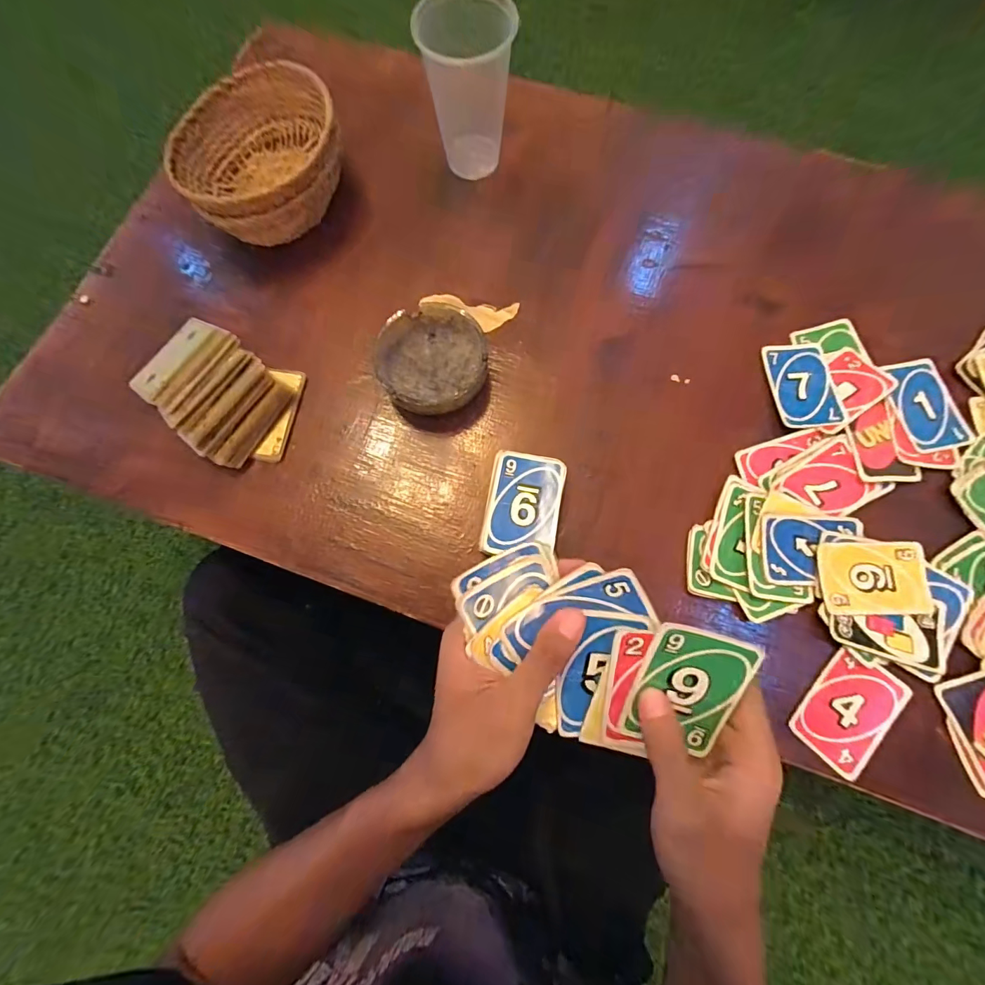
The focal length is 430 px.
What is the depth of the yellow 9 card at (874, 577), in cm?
33.3
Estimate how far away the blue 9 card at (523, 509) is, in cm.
34.4
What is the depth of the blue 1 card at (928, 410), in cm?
37.3
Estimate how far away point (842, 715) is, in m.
0.315
